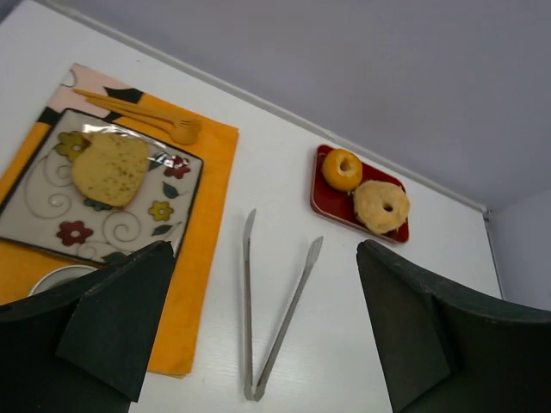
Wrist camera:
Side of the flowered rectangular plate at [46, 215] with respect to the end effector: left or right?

left

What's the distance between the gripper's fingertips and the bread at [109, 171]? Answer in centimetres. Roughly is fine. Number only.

38

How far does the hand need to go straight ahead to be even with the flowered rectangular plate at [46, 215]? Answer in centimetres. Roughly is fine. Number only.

18

